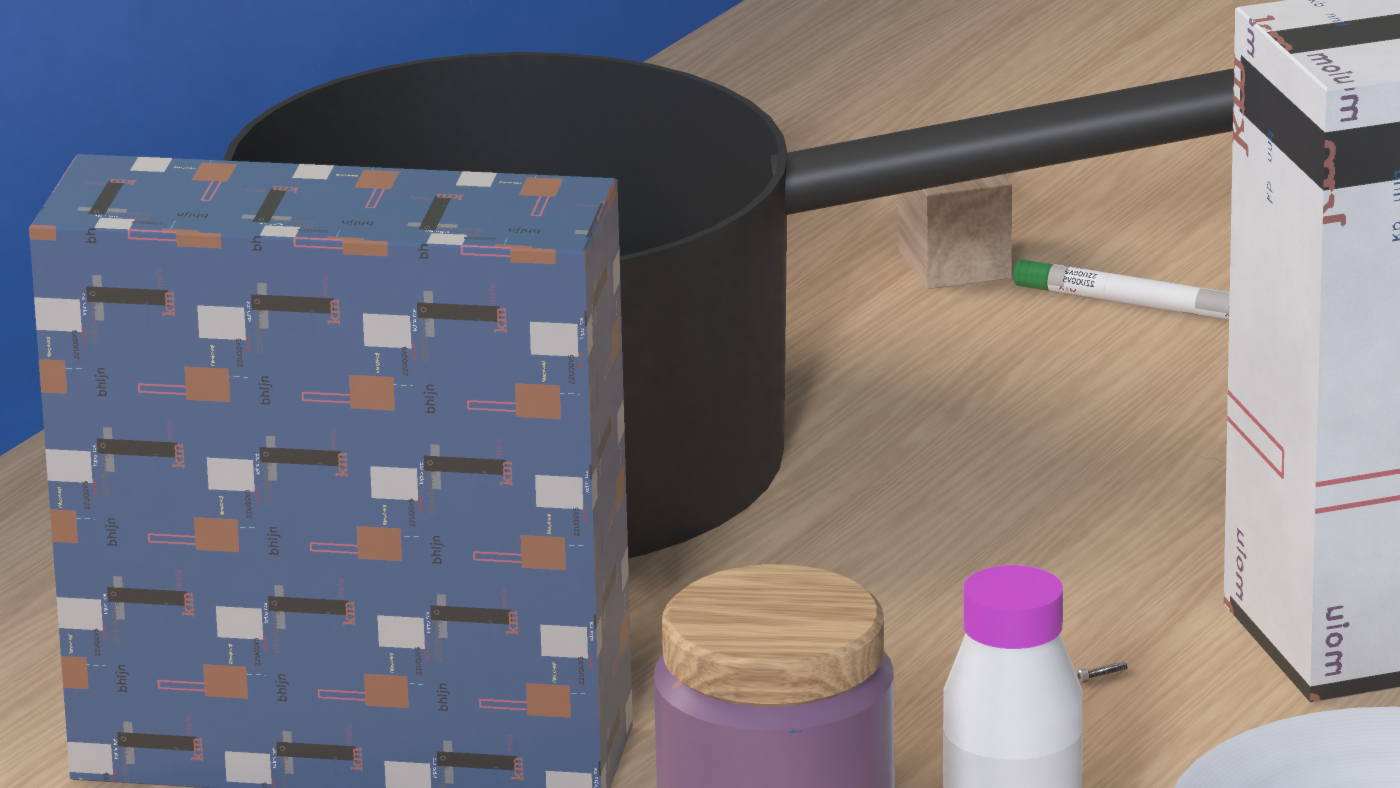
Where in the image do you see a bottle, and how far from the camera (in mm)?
[1012, 687], 1791 mm

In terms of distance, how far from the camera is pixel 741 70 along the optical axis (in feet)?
8.143

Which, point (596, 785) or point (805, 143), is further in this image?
point (805, 143)

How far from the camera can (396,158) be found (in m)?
2.200

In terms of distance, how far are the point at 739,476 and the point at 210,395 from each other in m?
0.285

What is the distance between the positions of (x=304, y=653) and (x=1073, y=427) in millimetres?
375

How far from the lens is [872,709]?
5.579ft

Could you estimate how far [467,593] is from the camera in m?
1.888

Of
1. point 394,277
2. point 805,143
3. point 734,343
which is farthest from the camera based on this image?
point 805,143

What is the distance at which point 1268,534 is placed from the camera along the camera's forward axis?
1.985 metres

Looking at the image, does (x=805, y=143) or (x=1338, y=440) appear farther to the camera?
(x=805, y=143)

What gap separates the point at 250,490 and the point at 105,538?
5.2 cm

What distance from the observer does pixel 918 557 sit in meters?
2.074

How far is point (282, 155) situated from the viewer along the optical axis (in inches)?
85.10

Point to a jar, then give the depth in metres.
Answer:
(774, 683), 1.684 metres

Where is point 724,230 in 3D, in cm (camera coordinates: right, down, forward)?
(0.8, -5.6, 205.1)

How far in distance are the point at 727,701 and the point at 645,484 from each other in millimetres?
382

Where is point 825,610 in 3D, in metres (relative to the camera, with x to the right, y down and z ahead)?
(0.036, 0.062, 1.710)

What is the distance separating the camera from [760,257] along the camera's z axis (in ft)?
6.817
